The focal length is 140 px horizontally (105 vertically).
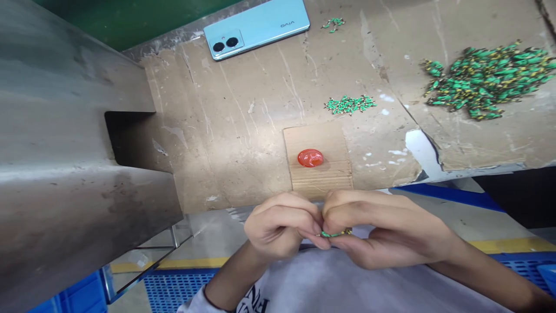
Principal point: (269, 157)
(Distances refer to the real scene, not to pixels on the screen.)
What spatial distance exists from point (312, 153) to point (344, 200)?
0.295ft

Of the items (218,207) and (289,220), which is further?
(218,207)

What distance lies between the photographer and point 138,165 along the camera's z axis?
287mm

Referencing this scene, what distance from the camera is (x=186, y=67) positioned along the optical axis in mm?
242

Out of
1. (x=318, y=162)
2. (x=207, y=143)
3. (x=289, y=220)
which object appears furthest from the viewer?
(x=207, y=143)

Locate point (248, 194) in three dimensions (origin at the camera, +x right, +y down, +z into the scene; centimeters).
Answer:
(-3.7, 8.6, 23.8)

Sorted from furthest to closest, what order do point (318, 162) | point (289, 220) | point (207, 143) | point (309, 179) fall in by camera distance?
1. point (207, 143)
2. point (309, 179)
3. point (318, 162)
4. point (289, 220)

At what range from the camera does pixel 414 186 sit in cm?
72.7

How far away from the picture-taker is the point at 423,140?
0.630 ft

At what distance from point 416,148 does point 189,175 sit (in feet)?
1.225

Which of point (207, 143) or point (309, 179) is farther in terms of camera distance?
point (207, 143)

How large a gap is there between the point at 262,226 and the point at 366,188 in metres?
0.178

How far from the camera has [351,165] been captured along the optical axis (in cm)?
20.8

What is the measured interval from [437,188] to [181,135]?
1.145 metres

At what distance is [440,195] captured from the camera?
704 mm

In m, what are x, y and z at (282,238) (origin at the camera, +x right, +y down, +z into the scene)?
(0.013, 0.104, 0.132)

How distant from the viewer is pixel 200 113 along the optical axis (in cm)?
24.6

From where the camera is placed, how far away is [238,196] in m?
0.243

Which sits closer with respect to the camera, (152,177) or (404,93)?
(404,93)

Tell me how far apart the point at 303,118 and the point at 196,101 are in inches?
7.65

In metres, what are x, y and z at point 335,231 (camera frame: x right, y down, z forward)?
(0.050, 0.074, 0.103)

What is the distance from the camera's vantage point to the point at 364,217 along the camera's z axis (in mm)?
93

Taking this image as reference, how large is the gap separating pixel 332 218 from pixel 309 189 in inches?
4.57
